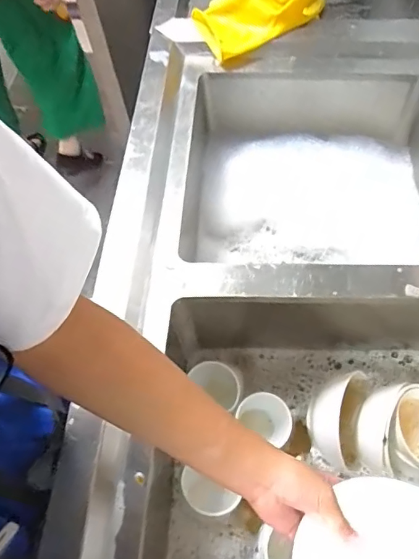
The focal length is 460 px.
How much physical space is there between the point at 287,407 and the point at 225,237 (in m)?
0.310

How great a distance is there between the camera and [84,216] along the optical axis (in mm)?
354

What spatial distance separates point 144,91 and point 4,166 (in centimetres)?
53.7

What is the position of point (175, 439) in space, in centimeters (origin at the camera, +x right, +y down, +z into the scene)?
(-2.6, 13.5, 38.7)

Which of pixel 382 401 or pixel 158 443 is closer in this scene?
pixel 158 443

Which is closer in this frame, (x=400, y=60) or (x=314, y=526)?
(x=314, y=526)

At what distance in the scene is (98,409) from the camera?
1.268ft

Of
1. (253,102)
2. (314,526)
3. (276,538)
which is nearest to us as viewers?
(314,526)

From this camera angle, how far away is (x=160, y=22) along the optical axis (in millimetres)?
859

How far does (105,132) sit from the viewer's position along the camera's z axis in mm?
1651

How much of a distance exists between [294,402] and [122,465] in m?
0.288

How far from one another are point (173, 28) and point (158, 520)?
822 mm

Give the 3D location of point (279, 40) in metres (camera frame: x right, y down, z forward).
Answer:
(0.126, -0.414, 0.810)

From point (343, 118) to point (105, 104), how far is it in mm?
975

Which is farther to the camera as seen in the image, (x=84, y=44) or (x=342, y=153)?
(x=84, y=44)

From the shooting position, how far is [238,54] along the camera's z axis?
0.808 meters

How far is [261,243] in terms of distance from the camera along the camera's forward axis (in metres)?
0.803

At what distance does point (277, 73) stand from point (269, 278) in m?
0.420

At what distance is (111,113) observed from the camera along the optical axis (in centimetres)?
161.3

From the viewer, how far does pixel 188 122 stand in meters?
0.722

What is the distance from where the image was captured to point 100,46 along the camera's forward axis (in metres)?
1.477

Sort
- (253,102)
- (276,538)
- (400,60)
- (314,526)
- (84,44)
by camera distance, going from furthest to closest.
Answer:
(84,44)
(253,102)
(400,60)
(276,538)
(314,526)

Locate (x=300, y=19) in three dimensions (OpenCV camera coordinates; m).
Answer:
(0.173, -0.481, 0.861)
